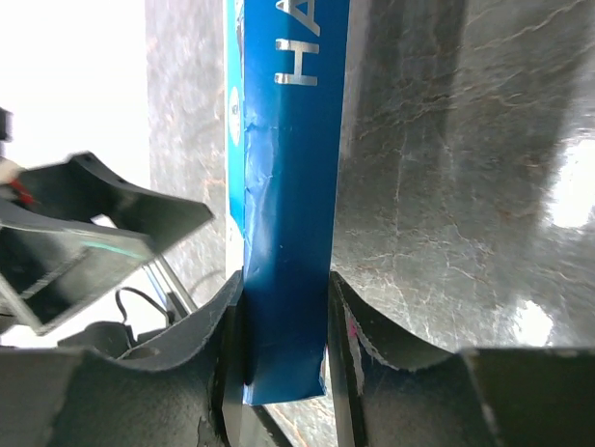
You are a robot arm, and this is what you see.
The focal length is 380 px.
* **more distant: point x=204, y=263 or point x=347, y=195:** point x=204, y=263
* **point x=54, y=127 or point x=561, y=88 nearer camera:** point x=561, y=88
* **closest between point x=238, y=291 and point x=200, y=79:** point x=238, y=291
